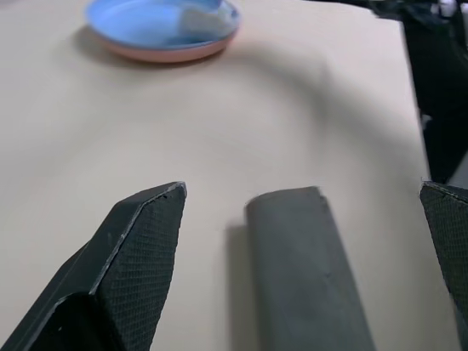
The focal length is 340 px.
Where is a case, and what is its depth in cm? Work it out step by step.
Position in the image: (302, 282)
Opposite edges: (254, 286), (352, 276)
Size in the image = sqrt((352 - 254)^2 + (286 - 276)^2) = 99 px
Real size: about 5.8 cm
Depth = focal length * real size / size in the image = 340 * 5.8 / 99 = 19.9 cm
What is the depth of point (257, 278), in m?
0.199
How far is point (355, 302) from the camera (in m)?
0.187
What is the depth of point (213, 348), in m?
0.191
